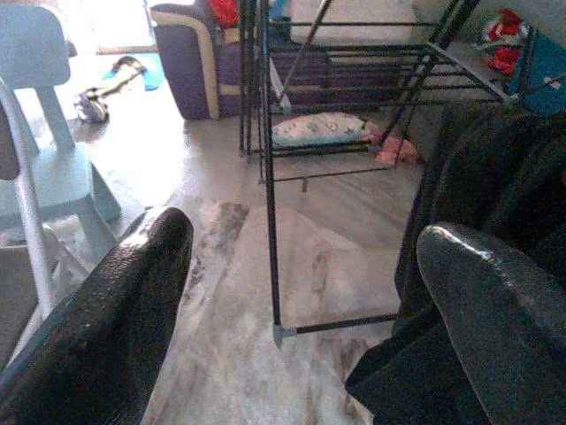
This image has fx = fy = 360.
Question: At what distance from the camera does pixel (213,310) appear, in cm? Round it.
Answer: 89cm

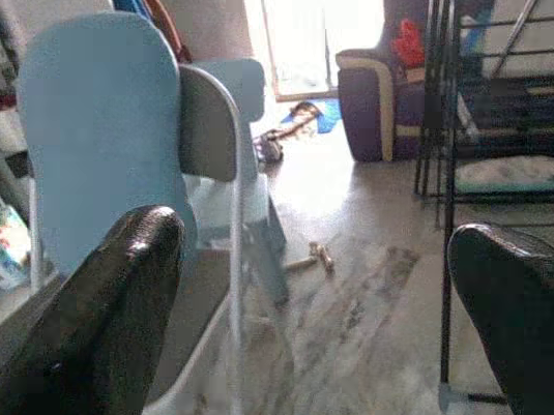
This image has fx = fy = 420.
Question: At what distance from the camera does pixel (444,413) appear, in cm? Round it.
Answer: 81cm

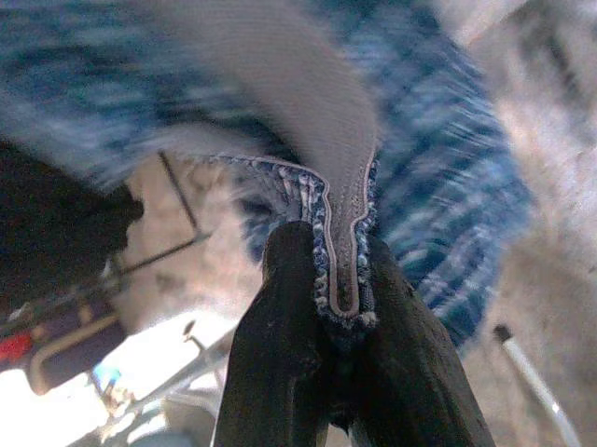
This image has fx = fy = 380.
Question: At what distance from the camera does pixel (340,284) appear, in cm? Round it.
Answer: 6cm

